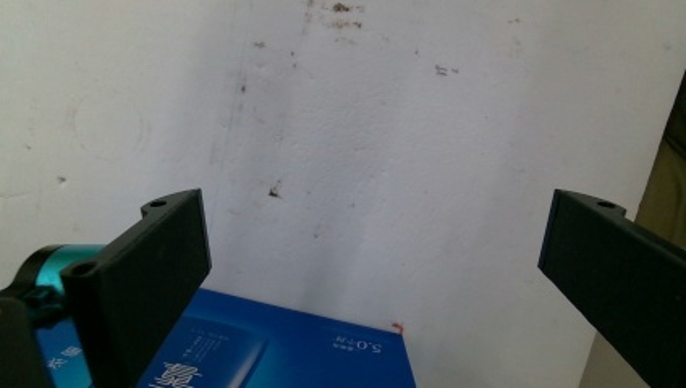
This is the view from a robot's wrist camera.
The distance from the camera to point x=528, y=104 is 24.3 cm.
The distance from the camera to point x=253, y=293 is 25.9 cm.
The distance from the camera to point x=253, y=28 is 23.9 cm.
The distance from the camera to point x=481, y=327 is 26.0 cm.
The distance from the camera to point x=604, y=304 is 7.8 cm.
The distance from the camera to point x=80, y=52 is 24.3 cm.
